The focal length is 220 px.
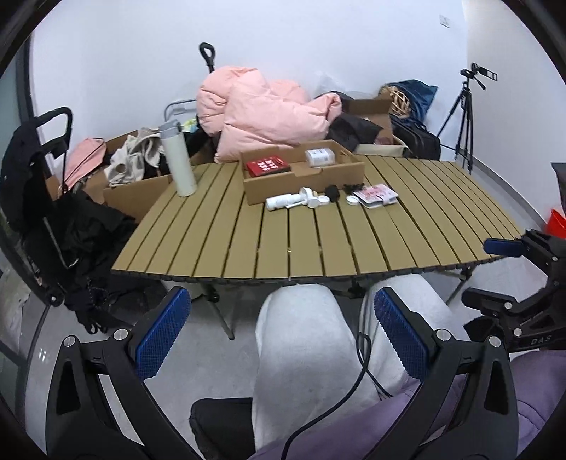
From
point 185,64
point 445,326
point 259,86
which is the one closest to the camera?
point 445,326

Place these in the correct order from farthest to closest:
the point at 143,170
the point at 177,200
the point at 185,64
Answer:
the point at 185,64 > the point at 143,170 > the point at 177,200

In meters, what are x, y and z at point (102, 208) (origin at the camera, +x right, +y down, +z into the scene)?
(-0.706, -0.067, 0.645)

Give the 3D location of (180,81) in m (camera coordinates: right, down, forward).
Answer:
(-0.583, -0.834, 0.966)

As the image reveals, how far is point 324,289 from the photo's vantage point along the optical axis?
34.5 cm

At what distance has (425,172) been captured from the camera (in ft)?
2.042

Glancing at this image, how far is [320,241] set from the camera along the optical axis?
0.414 meters

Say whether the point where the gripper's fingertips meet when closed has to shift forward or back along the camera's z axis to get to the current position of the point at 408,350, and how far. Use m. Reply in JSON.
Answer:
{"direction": "back", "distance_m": 0.065}

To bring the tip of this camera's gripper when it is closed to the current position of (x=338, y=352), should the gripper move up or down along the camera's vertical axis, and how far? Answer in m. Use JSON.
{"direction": "down", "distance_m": 0.132}

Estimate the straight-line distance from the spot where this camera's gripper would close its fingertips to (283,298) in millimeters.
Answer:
217

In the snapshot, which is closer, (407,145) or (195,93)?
(407,145)

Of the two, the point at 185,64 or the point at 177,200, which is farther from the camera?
the point at 185,64

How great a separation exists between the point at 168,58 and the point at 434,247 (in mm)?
1493

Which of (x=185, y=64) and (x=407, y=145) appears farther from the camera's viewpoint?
(x=185, y=64)

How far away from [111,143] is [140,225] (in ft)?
3.763

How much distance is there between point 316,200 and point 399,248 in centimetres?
21.2

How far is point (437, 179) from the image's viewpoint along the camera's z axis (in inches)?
23.19

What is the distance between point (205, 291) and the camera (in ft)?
1.689

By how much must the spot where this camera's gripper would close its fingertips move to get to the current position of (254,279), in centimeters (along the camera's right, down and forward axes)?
(-4.5, 5.6, 22.7)

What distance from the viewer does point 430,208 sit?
46.7 centimetres

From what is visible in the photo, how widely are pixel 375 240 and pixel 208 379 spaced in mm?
703

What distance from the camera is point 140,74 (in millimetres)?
889

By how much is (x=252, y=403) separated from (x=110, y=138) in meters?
1.708

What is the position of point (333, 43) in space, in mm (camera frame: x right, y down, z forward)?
(287, -991, 858)

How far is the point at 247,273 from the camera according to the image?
36.5cm

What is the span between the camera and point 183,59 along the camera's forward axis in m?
0.884

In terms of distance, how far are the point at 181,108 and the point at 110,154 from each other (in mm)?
642
